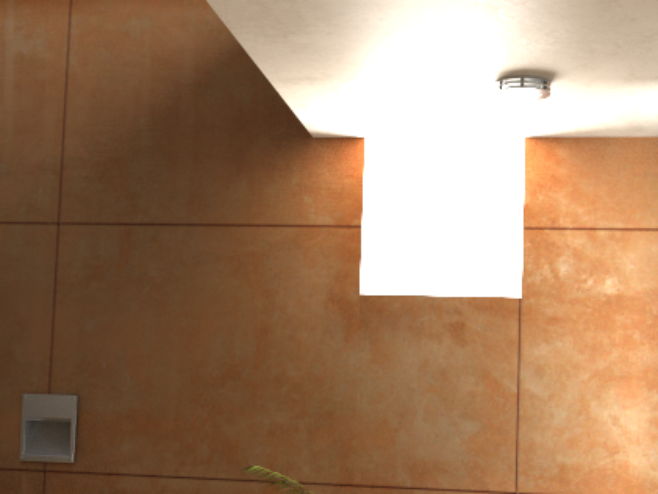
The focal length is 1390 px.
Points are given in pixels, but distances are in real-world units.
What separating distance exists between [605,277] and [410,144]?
3.00ft

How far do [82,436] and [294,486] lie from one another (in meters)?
0.86

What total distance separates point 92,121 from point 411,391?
165cm

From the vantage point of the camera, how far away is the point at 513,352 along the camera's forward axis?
5.10 meters

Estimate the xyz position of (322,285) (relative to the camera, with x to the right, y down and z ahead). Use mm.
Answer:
(-24, 146, 5248)

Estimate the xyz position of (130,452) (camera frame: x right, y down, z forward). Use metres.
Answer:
(-0.76, 0.79, 5.28)

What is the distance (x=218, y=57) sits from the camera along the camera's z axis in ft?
17.8

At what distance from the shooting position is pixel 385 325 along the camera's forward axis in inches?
204

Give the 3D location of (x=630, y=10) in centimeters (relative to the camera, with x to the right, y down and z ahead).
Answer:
(78, -61, 365)

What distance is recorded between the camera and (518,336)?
5111 millimetres

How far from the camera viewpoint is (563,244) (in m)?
5.13

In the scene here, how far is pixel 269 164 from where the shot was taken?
5.34 m

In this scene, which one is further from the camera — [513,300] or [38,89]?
[38,89]

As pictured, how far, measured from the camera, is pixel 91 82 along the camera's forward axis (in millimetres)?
5506

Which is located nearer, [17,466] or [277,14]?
[277,14]

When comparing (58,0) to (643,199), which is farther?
(58,0)

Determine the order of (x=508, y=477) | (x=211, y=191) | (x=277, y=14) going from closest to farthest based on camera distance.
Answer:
(x=277, y=14)
(x=508, y=477)
(x=211, y=191)

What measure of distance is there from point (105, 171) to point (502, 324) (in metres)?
1.66

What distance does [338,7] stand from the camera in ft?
12.1

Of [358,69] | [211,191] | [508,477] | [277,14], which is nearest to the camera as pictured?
[277,14]

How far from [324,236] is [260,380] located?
597mm

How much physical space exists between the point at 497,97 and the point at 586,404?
4.12 ft

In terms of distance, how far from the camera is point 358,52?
4.12 m
